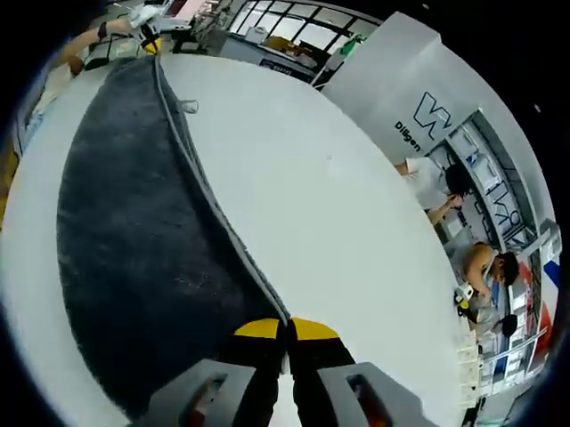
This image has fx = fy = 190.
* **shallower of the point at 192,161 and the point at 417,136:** The point at 192,161
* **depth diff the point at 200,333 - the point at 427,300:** -0.232m
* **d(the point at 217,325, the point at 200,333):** 0.014m
